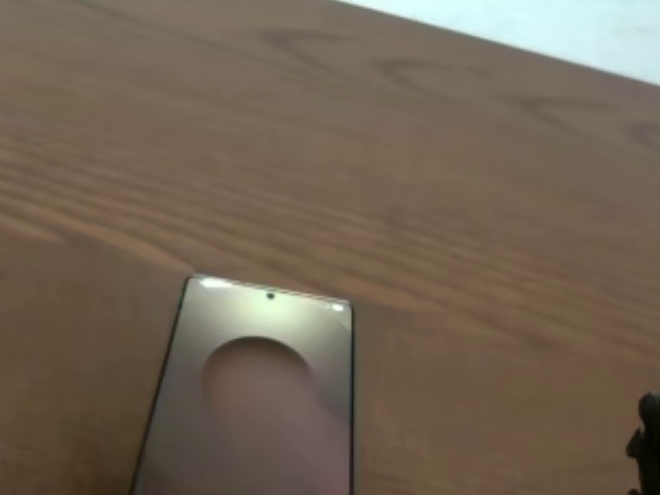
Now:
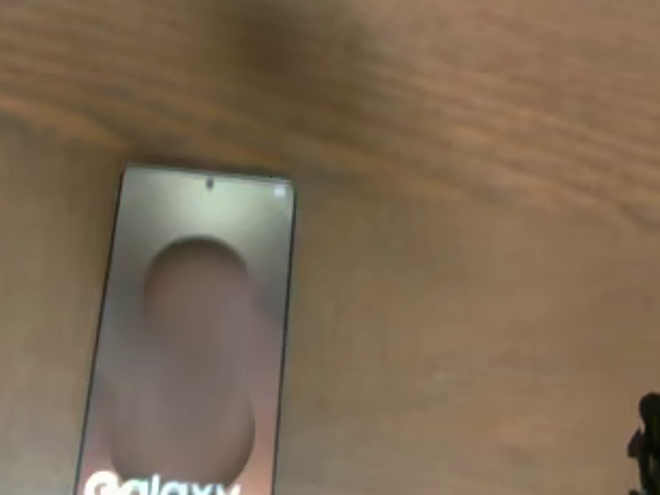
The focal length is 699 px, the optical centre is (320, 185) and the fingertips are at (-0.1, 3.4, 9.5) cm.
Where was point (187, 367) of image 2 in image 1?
[247, 457]
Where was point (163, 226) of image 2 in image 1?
[225, 324]
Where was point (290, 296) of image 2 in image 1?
[354, 399]
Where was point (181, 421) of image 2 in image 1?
out of view
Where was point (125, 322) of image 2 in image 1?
[181, 408]
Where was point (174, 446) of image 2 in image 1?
out of view
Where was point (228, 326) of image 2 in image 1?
[292, 419]
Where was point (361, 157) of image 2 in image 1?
[410, 299]
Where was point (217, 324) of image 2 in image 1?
[280, 416]
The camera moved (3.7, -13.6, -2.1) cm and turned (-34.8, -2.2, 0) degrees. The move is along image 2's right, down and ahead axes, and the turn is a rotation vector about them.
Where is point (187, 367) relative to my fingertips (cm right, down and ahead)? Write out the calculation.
Same point in image 1: (247, 457)
Lens distortion: small
Without the rotation = (247, 457) rotated by (34.8, 2.2, 0) degrees = (277, 16)
Shift in y = 16 - 367 = -351 px
Pixels from centre = 16 - 185 = -169 px
Depth = (focal length * move down - pixels from centre * move ahead) / shift = (699 * (-13.6) - (-169) * (-2.1)) / (-351) = (-9506.4 - 354.9) / (-351) = -9861.3 / (-351) = 28.1 cm
Right of the camera = (x - centre x) * depth / focal length = (187 - 320) * 28.1 / 699 = -5.3 cm
Down from the camera = (y - centre y) * depth / focal length = (367 - 185) * 28.1 / 699 = 7.3 cm
From the fingertips = (right, down, depth) - fingertips = (-5.3, 7.3, 28.1) - (-0.1, 3.4, 9.5) = (-5.2, 3.9, 18.6) cm
If I closed now, would that point be between the fingertips? no
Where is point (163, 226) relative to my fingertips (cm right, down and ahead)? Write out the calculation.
Same point in image 1: (225, 324)
Lens distortion: small
Without the rotation = (225, 324) rotated by (34.8, 2.2, 0) degrees = (247, -119)
Shift in y = -119 - 226 = -345 px
Pixels from centre = -119 - 185 = -304 px
Depth = (focal length * move down - pixels from centre * move ahead) / shift = (699 * (-13.6) - (-304) * (-2.1)) / (-345) = (-9506.4 - 638.4) / (-345) = -10144.8 / (-345) = 29.4 cm
Right of the camera = (x - centre x) * depth / focal length = (163 - 320) * 29.4 / 699 = -6.6 cm
Down from the camera = (y - centre y) * depth / focal length = (226 - 185) * 29.4 / 699 = 1.7 cm
From the fingertips = (right, down, depth) - fingertips = (-6.6, 1.7, 29.4) - (-0.1, 3.4, 9.5) = (-6.5, -1.7, 19.9) cm
If I closed now, would that point be between the fingertips? no
